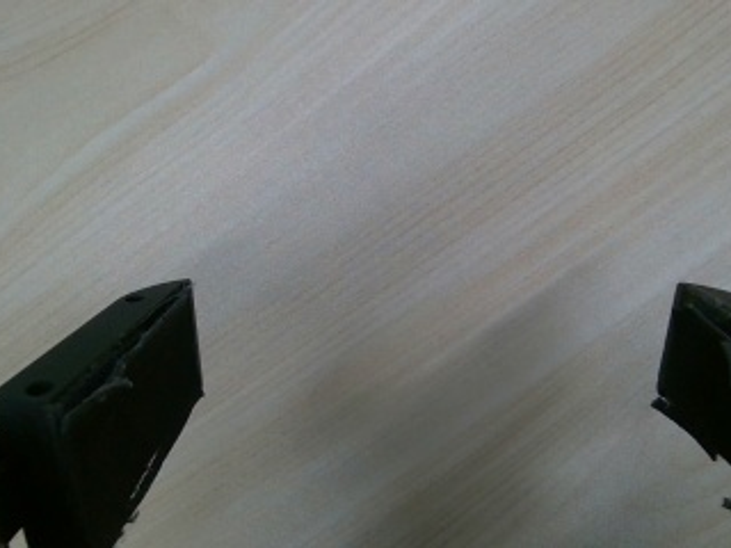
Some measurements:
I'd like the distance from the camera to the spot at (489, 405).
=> 4.9 inches
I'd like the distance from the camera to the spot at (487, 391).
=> 4.9 inches
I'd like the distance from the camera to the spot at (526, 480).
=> 4.7 inches
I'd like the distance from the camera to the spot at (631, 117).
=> 5.0 inches
